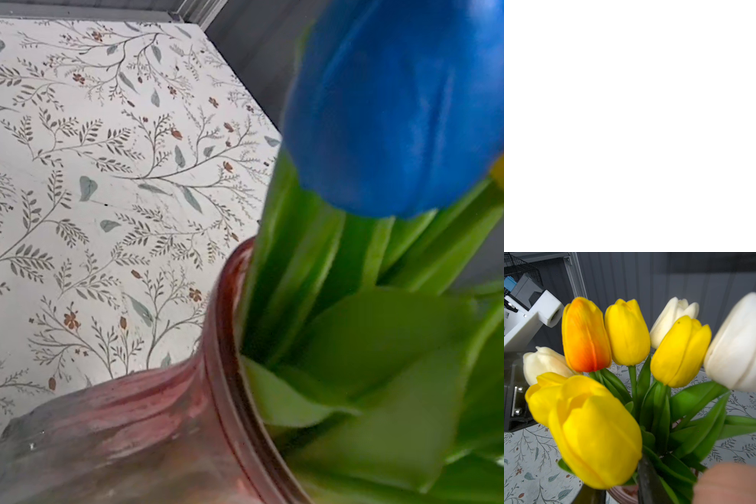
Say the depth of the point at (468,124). 8.4 centimetres
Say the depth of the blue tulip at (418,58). 7.8 centimetres
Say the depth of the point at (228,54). 79.9 centimetres
